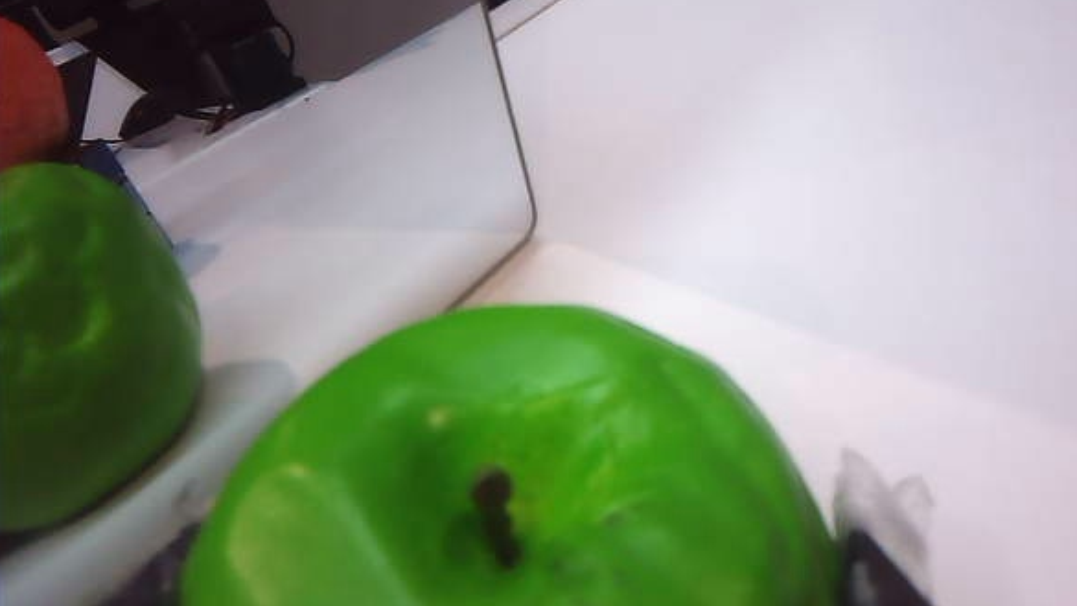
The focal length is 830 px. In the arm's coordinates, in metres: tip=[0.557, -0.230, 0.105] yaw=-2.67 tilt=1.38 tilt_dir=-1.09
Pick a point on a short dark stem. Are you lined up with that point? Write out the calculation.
Short dark stem: pixel (492, 490)
Spot straight below the gripper: (517, 563)
Error right in the image ≈ -0.003 m
Error up in the image ≈ 0.004 m
Image right, in the arm's axes = (cos(yaw), sin(yaw)) = (cos(-2.67), sin(-2.67)) = (-0.891, -0.454)
Image up, in the arm's axes = (-sin(yaw), cos(yaw)) = (0.454, -0.891)
Move = error right × image right + error up × image up = -0.003 × (-0.891, -0.454) + 0.004 × (0.454, -0.891) = (0.004, -0.002) m
Target = tip + move = (0.557, -0.230) + (0.004, -0.002) = (0.561, -0.232) m
Length of the move = √(0.004² + (-0.002)²) = 0.004 m
Lined up (within 0.02 m)? 0.004 < 0.02, so yes
